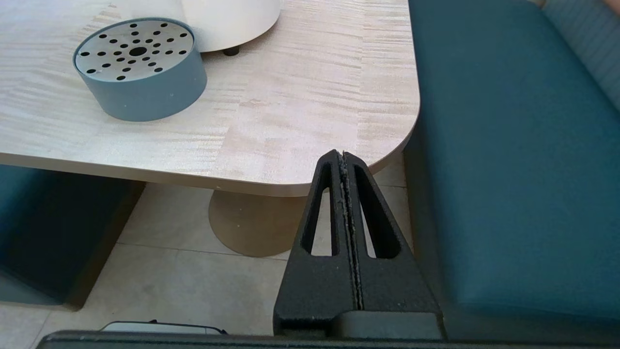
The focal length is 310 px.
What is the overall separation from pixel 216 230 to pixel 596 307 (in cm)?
95.3

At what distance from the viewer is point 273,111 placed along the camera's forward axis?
0.337 m

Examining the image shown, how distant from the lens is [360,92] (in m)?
0.359

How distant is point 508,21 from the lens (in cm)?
106.6

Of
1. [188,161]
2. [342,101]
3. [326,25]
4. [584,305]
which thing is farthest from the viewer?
[584,305]

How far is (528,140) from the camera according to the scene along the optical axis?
73.4 centimetres

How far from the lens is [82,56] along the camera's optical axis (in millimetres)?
313

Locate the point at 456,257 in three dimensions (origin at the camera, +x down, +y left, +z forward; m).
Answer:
(0.155, -0.277, 0.595)

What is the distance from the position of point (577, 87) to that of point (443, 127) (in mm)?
434

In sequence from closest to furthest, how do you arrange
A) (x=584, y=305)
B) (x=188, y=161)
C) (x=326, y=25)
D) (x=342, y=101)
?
(x=188, y=161) → (x=342, y=101) → (x=326, y=25) → (x=584, y=305)

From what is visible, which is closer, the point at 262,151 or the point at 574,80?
the point at 262,151

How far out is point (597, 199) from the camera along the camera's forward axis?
2.087ft

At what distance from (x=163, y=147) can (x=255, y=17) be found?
19.9cm

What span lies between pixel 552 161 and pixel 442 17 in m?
0.660

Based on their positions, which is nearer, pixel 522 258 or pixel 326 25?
pixel 326 25

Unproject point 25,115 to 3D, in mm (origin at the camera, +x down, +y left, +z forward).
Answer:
(-66, 309, 332)

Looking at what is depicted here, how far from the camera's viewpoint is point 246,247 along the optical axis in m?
1.003

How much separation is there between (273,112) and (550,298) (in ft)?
1.869

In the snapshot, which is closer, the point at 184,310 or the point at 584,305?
the point at 584,305

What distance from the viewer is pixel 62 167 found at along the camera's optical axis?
0.989 feet

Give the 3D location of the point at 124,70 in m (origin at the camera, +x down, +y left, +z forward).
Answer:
(-0.103, 0.183, 0.302)

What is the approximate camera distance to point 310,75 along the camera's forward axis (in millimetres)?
376

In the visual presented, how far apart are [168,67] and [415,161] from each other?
2.314 ft
